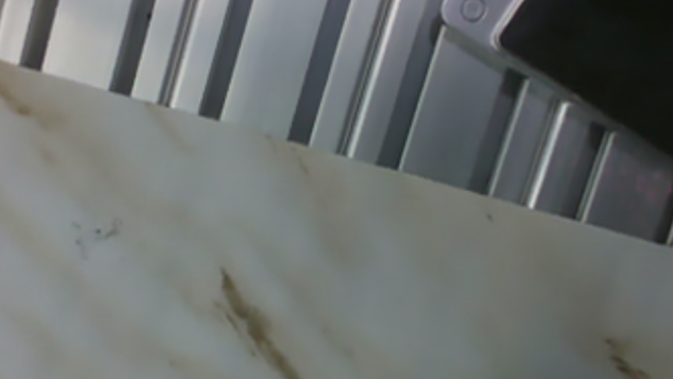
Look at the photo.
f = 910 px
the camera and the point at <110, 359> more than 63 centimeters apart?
no
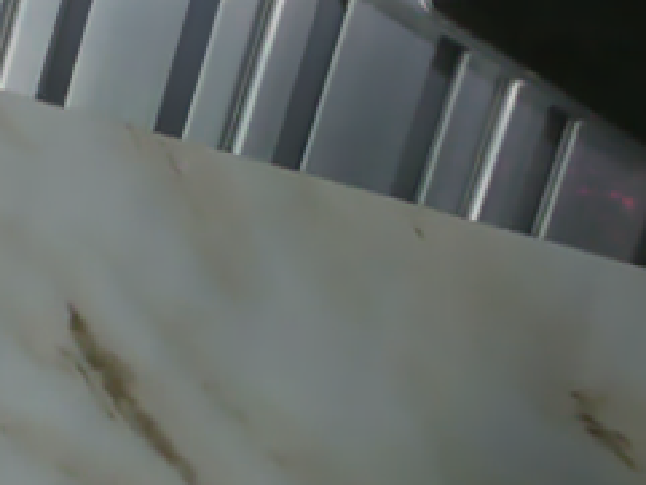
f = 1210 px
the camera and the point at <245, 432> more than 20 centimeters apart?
yes
